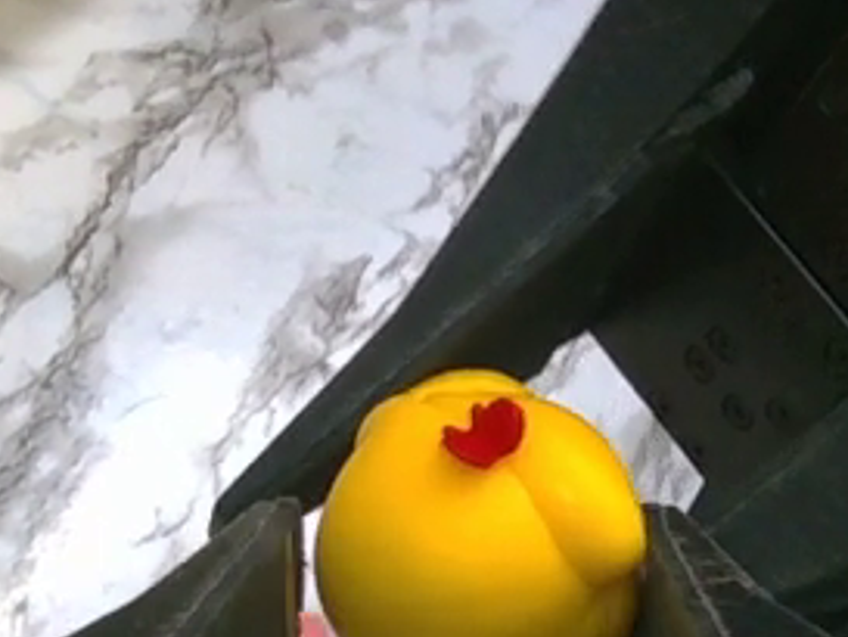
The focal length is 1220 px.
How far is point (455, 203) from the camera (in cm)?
64.5
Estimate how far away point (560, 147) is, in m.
0.16
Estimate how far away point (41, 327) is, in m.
0.53
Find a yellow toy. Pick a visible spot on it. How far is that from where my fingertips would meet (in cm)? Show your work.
Where the fingertips would meet: pixel (465, 532), depth ≈ 14.9 cm
Yellow toy: pixel (486, 526), depth ≈ 12.6 cm
Forward = object depth - fingertip depth = 12.6 - 14.9 = -2.3 cm
Right of the fingertips ≈ 0.3 cm
Down from the fingertips ≈ -0.3 cm
Total distance = √(forward² + right² + down²) = √((-2.3)² + 0.3² + (-0.3)²) = 2.3 cm
